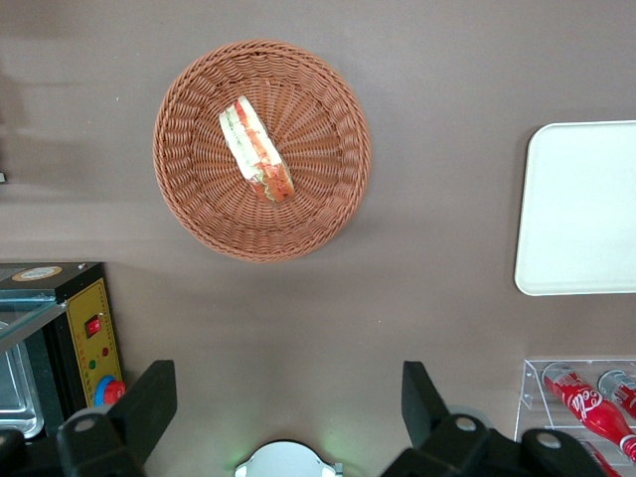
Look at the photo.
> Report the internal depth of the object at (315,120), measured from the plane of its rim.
4.7 cm
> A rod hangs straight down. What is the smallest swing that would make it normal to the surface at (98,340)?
89 deg
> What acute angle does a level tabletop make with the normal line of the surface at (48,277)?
0 deg
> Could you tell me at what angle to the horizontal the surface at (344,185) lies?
56 deg
